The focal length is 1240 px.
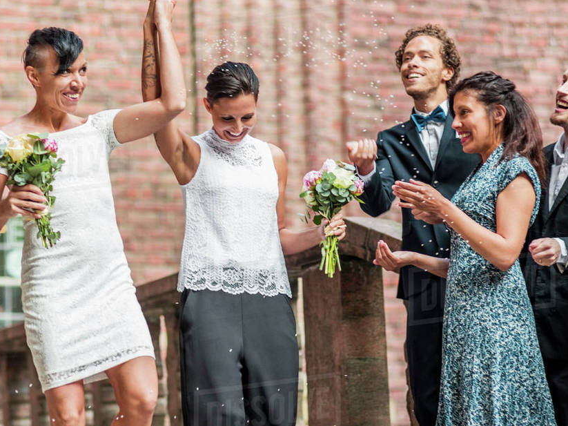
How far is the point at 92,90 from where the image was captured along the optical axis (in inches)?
368

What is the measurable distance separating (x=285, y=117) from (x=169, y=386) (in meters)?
3.29

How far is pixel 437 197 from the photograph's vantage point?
12.7 ft

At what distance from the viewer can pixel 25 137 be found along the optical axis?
3782mm

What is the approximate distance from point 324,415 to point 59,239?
7.37 ft

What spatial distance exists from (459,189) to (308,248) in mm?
1643

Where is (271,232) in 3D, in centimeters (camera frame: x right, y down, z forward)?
(-4, 7, 419)

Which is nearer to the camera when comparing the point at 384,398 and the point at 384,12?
the point at 384,398

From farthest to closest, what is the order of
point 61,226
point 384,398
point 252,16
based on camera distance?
1. point 252,16
2. point 384,398
3. point 61,226

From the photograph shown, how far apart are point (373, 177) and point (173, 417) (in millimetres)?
2250

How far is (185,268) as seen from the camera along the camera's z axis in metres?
4.09

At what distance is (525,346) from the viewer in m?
3.98

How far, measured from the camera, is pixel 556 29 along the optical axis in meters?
9.92

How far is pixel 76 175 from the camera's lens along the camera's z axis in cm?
395

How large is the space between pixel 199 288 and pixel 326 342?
175cm

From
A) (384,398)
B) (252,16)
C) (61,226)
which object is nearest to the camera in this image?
(61,226)

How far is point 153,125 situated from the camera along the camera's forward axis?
3.98 meters

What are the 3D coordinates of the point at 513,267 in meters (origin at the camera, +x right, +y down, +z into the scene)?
(0.75, 0.18, 4.08)

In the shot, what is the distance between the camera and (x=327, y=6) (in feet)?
30.4

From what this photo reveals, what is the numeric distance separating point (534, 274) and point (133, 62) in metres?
5.75

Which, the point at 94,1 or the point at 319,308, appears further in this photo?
the point at 94,1

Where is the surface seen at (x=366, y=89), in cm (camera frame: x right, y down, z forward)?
(61, -91, 922)

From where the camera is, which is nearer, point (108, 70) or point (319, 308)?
point (319, 308)
